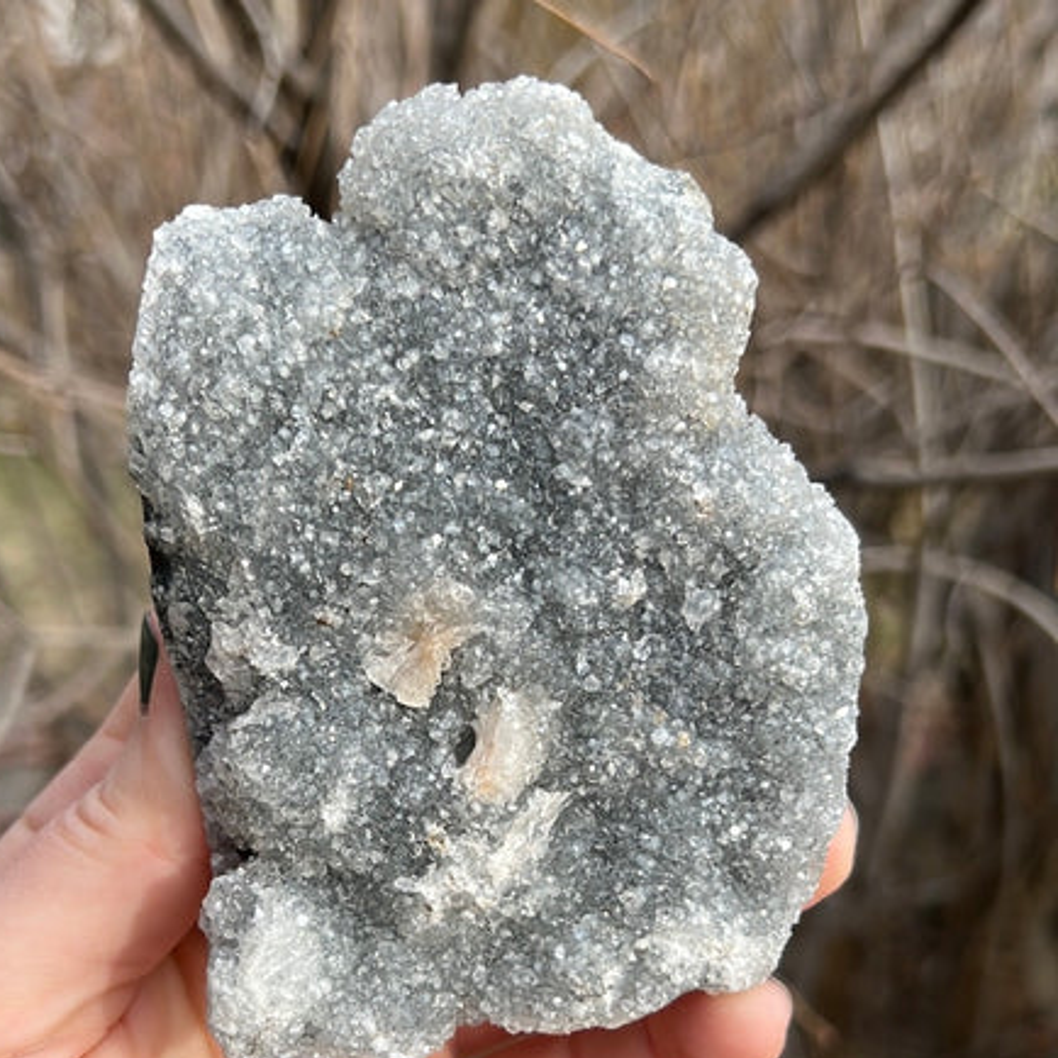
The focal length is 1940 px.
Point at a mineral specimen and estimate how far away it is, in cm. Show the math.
Location: (481, 591)
Edges: (437, 93), (525, 1029)
Span in the image = √((525 - 437)² + (1029 - 93)²) = 940 px
Real span ≈ 10.6 cm
Depth = focal length × real span / span in the image = 1940 × 10.6 / 940 = 21.9 cm
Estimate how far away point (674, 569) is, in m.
0.22
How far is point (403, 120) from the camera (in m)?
0.21
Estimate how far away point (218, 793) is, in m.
0.23
